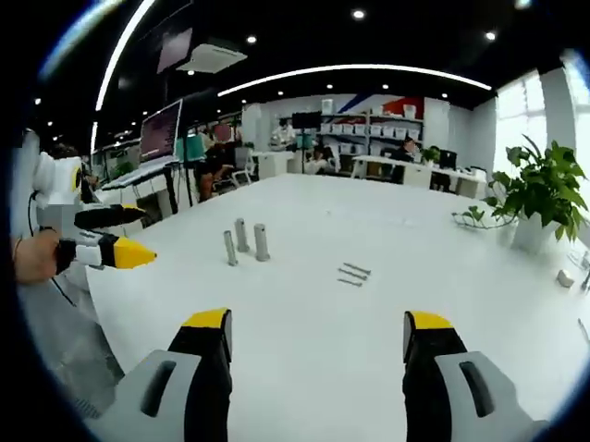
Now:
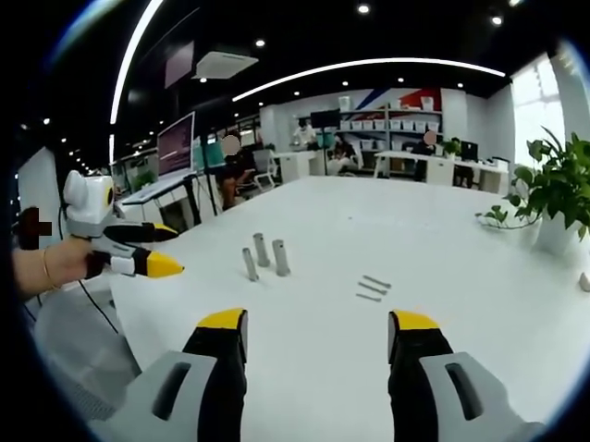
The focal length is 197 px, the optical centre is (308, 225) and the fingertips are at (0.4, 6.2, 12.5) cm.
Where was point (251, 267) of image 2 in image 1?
[231, 252]
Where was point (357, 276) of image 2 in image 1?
[337, 263]
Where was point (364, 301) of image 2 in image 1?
[345, 286]
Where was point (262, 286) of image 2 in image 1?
[241, 270]
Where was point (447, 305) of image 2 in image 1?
[427, 292]
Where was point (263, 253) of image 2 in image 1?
[242, 239]
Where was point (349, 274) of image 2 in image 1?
[328, 261]
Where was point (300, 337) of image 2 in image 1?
[282, 320]
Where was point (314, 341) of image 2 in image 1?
[298, 323]
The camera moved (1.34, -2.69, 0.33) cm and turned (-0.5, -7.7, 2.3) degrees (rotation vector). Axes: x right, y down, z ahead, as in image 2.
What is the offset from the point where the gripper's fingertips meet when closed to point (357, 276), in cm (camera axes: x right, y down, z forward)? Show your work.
In image 1: (337, 263)
Lens distortion: too large to triangulate
Depth by eye ≈ 32.2 cm
Right of the camera ≈ 8.4 cm
Down from the camera ≈ 8.8 cm
Offset = (right, down, depth) − fingertips = (8.4, 8.8, 32.2) − (0.4, 6.2, 12.5) = (8.0, 2.6, 19.7) cm
Is that point where the fingertips would close? no
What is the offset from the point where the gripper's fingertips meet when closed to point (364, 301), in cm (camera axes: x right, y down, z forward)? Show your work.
In image 1: (345, 286)
Lens distortion: too large to triangulate
Depth by eye ≈ 26.8 cm
Right of the camera ≈ 8.3 cm
Down from the camera ≈ 11.3 cm
Offset = (right, down, depth) − fingertips = (8.3, 11.3, 26.8) − (0.4, 6.2, 12.5) = (7.9, 5.1, 14.3) cm
Is that point where the fingertips would close? no
